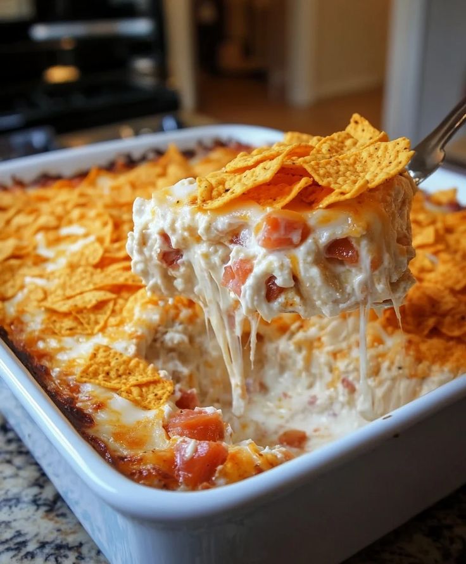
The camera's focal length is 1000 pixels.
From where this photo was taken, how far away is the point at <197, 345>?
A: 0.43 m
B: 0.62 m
A
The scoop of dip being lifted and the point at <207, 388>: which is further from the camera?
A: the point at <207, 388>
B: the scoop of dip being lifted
A
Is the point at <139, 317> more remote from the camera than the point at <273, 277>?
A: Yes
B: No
A
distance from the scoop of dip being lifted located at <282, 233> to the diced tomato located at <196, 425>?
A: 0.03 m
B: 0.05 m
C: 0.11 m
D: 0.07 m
D
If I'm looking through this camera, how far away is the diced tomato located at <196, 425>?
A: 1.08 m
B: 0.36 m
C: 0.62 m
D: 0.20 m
B
